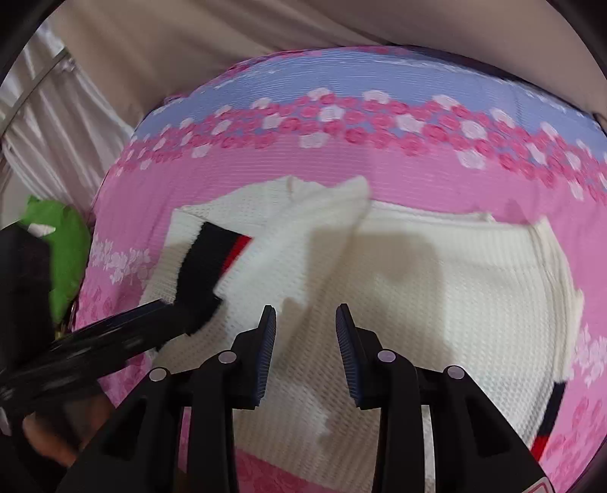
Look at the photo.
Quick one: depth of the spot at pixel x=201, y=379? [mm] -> Approx. 65 millimetres.
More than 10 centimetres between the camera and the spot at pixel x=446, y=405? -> No.
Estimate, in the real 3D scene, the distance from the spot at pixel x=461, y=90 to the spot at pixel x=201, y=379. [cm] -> Approx. 45.2 centimetres.
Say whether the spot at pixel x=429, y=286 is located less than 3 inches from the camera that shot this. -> No.
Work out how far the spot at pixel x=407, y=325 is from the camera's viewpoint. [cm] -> Approx. 16.0 centimetres.
